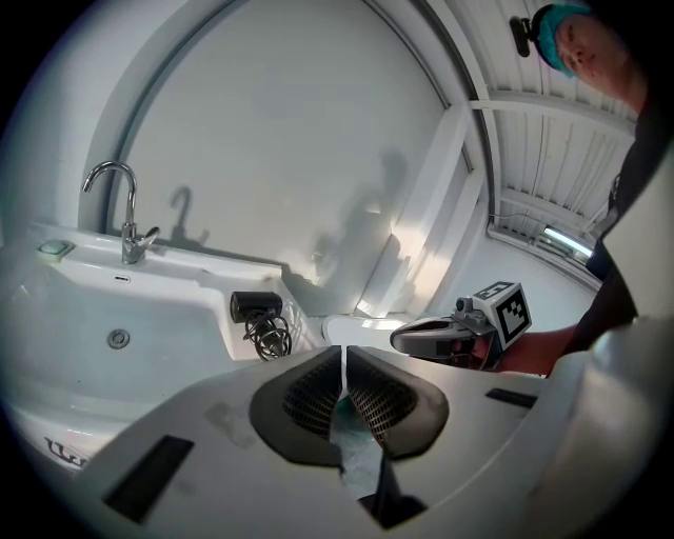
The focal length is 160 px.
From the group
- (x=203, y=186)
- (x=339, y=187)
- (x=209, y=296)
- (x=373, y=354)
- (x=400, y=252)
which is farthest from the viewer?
(x=400, y=252)

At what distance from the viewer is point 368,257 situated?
112.4 cm

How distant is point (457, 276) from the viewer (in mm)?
2253

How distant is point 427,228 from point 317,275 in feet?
2.924

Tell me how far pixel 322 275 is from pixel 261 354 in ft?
2.243

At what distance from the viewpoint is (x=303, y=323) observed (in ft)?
1.345

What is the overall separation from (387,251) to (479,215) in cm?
217.3

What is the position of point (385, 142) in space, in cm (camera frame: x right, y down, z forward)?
(27.7, -74.2, 76.8)

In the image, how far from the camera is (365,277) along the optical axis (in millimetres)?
1216

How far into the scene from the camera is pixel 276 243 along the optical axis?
0.691 m

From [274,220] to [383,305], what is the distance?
1022 millimetres

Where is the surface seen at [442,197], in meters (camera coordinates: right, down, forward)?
(0.818, -0.563, 1.058)

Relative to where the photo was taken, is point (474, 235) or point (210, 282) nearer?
point (210, 282)

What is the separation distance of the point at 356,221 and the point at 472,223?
2.372 m

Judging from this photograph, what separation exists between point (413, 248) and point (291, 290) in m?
0.901

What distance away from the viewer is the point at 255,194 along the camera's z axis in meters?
0.549

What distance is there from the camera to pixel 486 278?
2.598 m

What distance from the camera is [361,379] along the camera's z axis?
0.275 feet

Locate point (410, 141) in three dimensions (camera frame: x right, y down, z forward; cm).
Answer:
(48.8, -87.1, 86.0)

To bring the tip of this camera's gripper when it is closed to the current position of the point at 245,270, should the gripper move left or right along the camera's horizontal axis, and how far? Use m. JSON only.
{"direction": "left", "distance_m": 0.331}

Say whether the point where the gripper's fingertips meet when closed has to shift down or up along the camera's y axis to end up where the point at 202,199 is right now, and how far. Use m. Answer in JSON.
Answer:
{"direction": "up", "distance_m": 0.303}

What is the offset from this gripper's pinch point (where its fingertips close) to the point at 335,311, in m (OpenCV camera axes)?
(-0.032, 0.266, 1.065)

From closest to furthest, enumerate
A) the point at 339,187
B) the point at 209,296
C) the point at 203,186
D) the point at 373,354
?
the point at 373,354 → the point at 209,296 → the point at 203,186 → the point at 339,187

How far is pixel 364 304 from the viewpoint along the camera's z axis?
1290mm

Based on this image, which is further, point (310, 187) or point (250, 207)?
point (310, 187)

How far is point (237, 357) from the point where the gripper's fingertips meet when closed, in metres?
0.266

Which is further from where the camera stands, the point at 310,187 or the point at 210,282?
the point at 310,187
